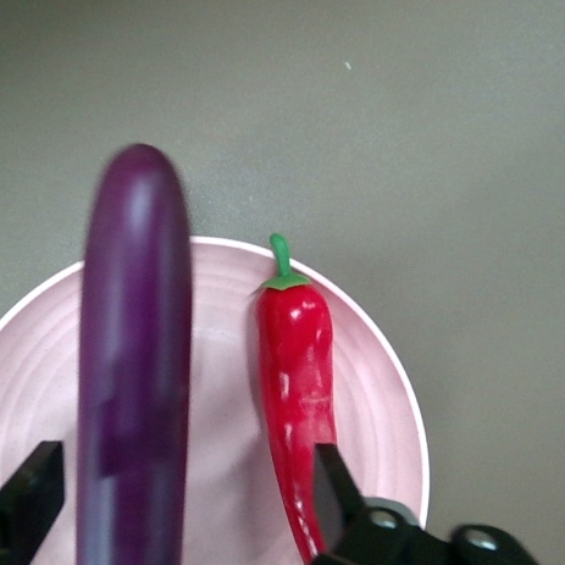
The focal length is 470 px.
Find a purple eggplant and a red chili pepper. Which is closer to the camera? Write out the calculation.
Purple eggplant: at (136, 305), depth: about 16.4 cm
Red chili pepper: at (293, 314), depth: about 18.7 cm
Comparison: 16.4 < 18.7
Closer to the camera: purple eggplant
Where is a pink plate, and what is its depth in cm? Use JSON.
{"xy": [14, 397], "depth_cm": 19.3}
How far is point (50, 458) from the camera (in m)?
0.140
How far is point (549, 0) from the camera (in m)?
0.241
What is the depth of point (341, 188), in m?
0.225
